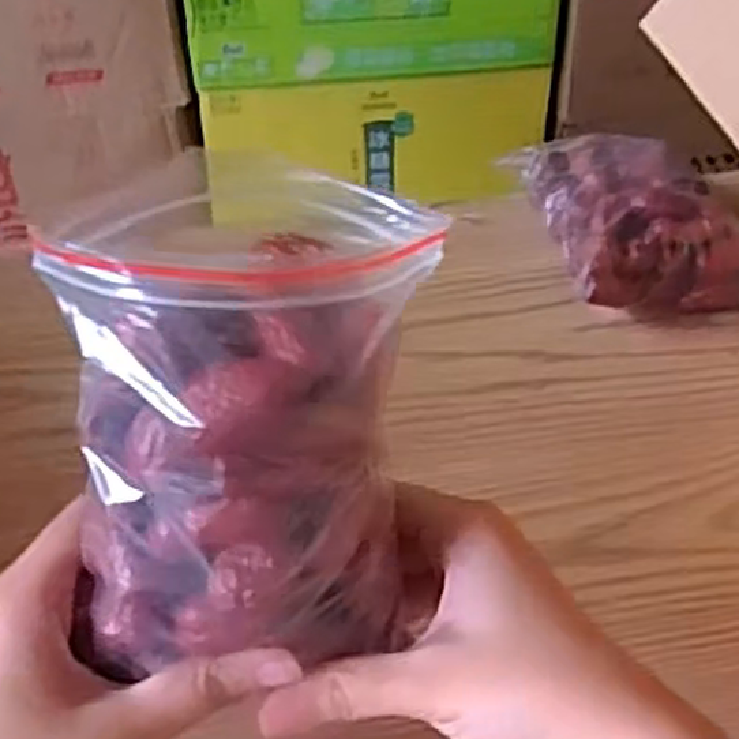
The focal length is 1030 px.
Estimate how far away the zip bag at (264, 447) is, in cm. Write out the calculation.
Opposite edges: (217, 153), (217, 655)
Physical size ≈ 15.0 cm
Size in the image = 655 - 153 = 502 px
Distance = focal length * physical size / size in the image = 1030 * 15.0 / 502 = 30.8 cm
